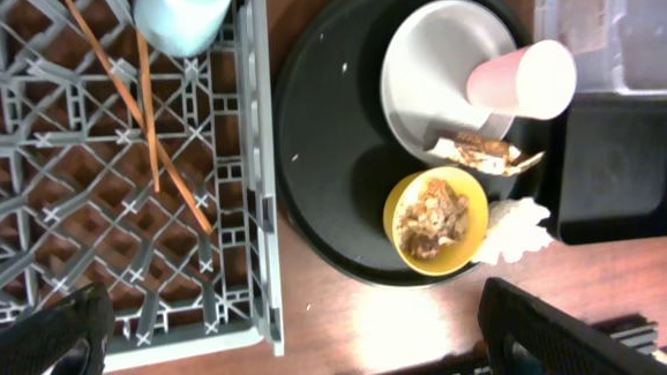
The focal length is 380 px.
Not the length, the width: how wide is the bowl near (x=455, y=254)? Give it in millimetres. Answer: Around 118 mm, I'd say.
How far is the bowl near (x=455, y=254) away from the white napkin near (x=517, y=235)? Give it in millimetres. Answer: Close to 68 mm.
